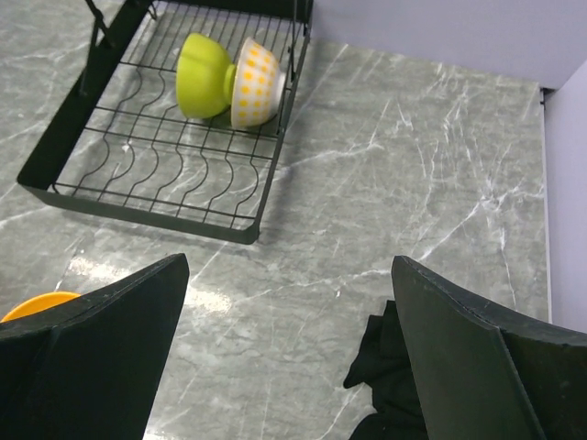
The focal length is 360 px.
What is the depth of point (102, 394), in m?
0.086
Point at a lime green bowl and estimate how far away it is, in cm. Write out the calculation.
Pixel: (204, 82)
Opposite edges: (199, 117), (210, 40)
Span in the image = √((210 - 199)² + (117 - 40)²) = 78 px
True span ≈ 9.8 cm
Depth = focal length · true span / span in the image = 360 · 9.8 / 78 = 45.2 cm
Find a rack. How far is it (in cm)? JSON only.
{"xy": [119, 155], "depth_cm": 51.4}
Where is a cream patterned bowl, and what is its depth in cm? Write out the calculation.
Pixel: (260, 80)
Opposite edges: (253, 125), (265, 49)
Span in the image = √((265 - 253)² + (125 - 49)²) = 77 px
True span ≈ 9.5 cm
Depth = focal length · true span / span in the image = 360 · 9.5 / 77 = 44.4 cm
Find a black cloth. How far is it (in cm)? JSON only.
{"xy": [382, 366], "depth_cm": 38.7}
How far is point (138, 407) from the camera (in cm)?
10.5
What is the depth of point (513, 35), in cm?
53.6
